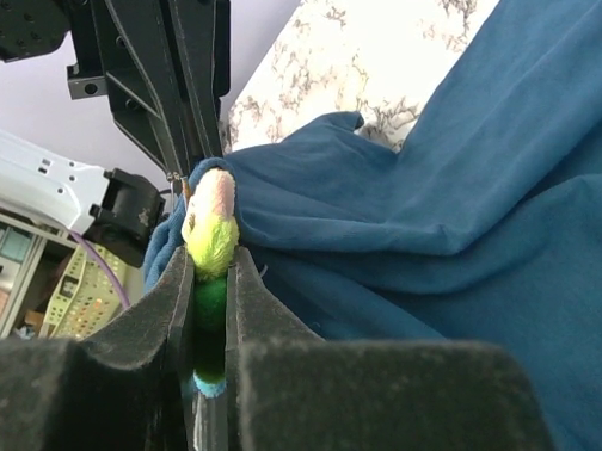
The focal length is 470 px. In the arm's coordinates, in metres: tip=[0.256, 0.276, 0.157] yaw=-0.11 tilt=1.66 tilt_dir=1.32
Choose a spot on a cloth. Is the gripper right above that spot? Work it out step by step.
Cloth: at (474, 234)
Going straight down, the gripper lands at: (502, 381)
Gap right in the picture ≈ 0.034 m (as if seen from straight overhead; perspective puts the point's pixel left of the landing spot)
Gap up in the picture ≈ 0.039 m
Picture right, in the arm's axes = (cos(yaw), sin(yaw)) = (cos(-0.11), sin(-0.11)) = (0.994, -0.110)
Picture up, in the arm's axes = (-sin(yaw), cos(yaw)) = (0.110, 0.994)
Move = gap right × picture right + gap up × picture up = 0.034 × (0.994, -0.110) + 0.039 × (0.110, 0.994) = (0.038, 0.035) m
New position = tip + move = (0.256, 0.276) + (0.038, 0.035) = (0.294, 0.311) m
Distance to move = √(0.038² + 0.035²) = 0.052 m
Lined up (within 0.02 m)? 0.052 ≥ 0.02, so no
